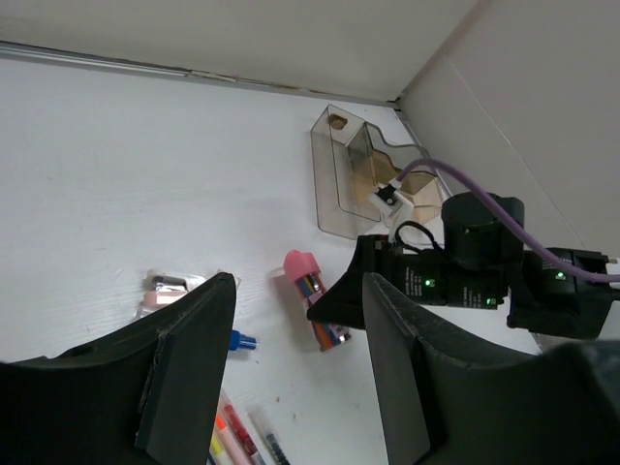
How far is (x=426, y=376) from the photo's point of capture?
0.069m

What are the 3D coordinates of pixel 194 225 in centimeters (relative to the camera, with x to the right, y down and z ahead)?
(-15.0, -1.6, 47.8)

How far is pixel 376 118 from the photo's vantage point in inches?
34.27

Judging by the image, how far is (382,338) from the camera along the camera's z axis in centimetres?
11.1

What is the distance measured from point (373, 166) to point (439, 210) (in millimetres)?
158

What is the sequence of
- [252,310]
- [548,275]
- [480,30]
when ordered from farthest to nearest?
[480,30], [252,310], [548,275]

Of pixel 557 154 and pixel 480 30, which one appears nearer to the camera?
pixel 557 154

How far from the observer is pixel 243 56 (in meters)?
0.659

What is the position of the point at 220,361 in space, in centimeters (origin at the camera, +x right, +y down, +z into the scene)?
(-3.1, 4.1, 12.5)

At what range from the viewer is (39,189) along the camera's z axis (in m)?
0.402

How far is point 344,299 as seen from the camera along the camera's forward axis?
41.9 cm

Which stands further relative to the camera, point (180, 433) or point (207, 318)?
point (207, 318)

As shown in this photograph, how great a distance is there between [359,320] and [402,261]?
8.0 cm

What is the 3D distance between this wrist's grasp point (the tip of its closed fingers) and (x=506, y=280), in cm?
28.1

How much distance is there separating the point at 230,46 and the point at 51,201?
1.265ft

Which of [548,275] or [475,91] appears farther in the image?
[475,91]

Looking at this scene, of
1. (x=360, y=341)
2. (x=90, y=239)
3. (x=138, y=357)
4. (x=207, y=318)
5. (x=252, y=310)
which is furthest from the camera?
(x=360, y=341)

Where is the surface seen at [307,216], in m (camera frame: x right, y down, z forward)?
(-0.008, -0.034, 0.592)

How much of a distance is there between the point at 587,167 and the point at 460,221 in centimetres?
53.9

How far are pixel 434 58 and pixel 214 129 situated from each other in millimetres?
605

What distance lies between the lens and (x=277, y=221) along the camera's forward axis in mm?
554

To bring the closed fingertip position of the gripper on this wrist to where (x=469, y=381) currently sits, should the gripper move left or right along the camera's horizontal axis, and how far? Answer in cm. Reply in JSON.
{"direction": "right", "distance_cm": 2.7}

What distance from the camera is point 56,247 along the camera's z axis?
1.253 feet

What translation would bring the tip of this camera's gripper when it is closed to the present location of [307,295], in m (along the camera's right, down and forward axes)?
(-0.001, 0.054, 0.312)

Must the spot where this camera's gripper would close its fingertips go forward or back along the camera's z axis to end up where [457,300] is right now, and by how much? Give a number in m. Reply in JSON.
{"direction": "forward", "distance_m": 0.231}

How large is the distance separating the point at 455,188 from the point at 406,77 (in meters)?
0.295

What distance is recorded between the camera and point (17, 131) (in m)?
0.424
